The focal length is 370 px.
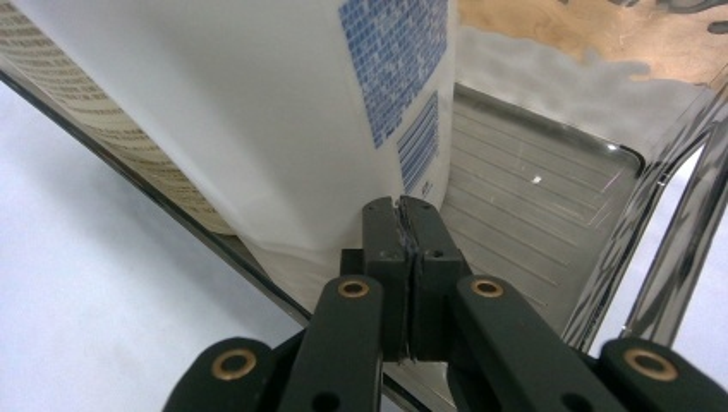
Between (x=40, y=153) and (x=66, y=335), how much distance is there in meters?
0.13

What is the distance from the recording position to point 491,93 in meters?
0.20

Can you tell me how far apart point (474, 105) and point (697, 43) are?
91mm

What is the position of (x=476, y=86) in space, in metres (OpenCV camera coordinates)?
(0.062, -0.065, 0.203)

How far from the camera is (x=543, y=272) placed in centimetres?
15.3

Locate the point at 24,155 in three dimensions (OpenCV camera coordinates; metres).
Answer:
(-0.216, -0.032, 0.237)

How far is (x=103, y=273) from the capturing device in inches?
7.28

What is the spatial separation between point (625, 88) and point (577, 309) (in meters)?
0.09

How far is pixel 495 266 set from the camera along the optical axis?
0.514 feet

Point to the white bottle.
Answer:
(260,112)

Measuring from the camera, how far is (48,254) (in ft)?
0.64

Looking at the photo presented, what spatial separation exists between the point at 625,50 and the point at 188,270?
8.27 inches

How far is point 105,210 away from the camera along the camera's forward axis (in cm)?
20.5

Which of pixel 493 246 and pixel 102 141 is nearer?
pixel 102 141

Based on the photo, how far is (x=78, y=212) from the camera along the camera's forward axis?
0.679ft

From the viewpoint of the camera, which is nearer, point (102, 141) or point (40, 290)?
point (102, 141)

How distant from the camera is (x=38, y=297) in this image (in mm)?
184

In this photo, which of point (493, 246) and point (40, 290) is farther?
point (40, 290)
